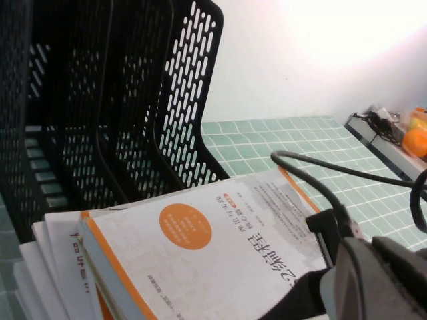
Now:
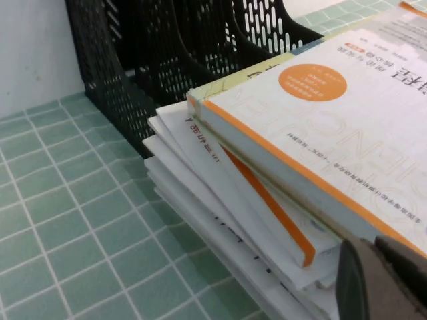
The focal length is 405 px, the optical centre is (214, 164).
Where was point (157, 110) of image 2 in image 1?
[46, 215]
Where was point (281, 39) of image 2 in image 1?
[189, 153]
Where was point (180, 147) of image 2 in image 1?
[55, 264]
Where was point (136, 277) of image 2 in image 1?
out of view
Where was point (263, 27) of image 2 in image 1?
[178, 134]
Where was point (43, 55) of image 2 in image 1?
out of view
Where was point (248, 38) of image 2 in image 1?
[162, 136]
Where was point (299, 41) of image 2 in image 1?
[204, 163]
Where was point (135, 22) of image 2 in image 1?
[58, 88]
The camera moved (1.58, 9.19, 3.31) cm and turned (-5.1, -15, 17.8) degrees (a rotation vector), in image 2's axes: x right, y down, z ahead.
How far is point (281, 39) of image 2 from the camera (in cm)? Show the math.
Same point in image 1: (189, 153)
Lens distortion: small
With the camera's turn undone = (189, 153) rotated by (5.1, 15, -17.8) degrees = (287, 108)
Disparity in y = 108 - 39 = 69 px
Pixels from centre = 108 - 164 = -56 px
Depth = (focal length * move down - pixels from centre * move ahead) / disparity = (405 * 9.19 - (-56) * 3.31) / 69 = (3721.95 - (-185.36)) / 69 = 3907.31 / 69 = 56.6 cm
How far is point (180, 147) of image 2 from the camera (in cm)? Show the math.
Same point in image 1: (55, 264)
Lens distortion: small
With the camera's turn undone = (55, 264) rotated by (5.1, 15, -17.8) degrees = (198, 247)
Disparity in y = 247 - 147 = 100 px
Pixels from centre = 247 - 164 = 83 px
Depth = (focal length * move down - pixels from centre * move ahead) / disparity = (405 * 9.19 - 83 * 3.31) / 100 = (3721.95 - 274.73) / 100 = 3447.22 / 100 = 34.5 cm
